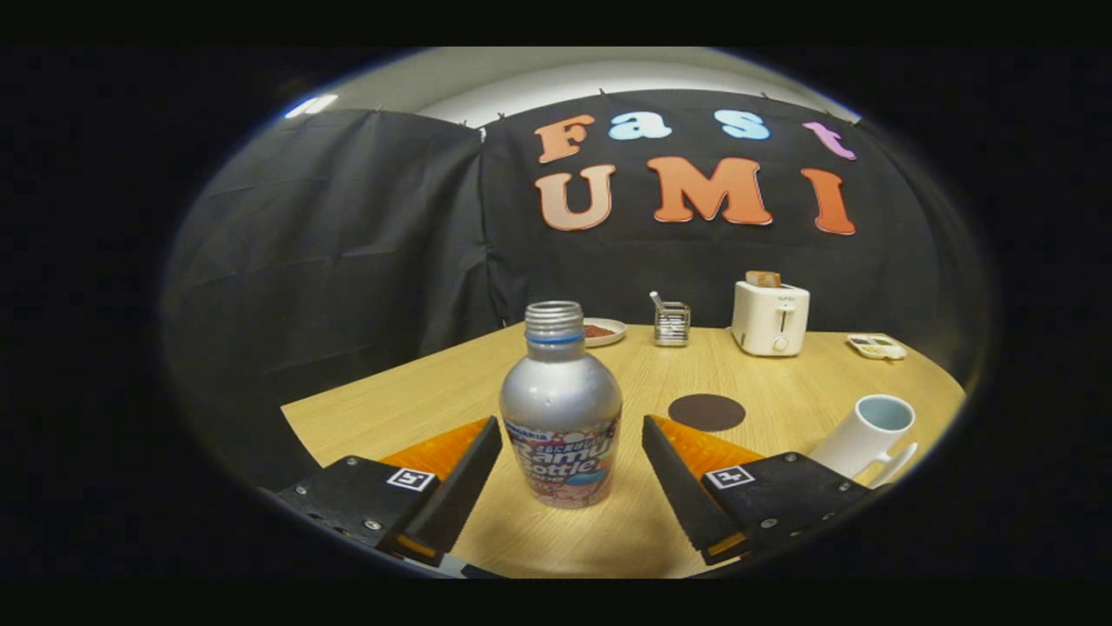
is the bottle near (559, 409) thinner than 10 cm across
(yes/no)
Yes

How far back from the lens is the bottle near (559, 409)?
14.2 cm

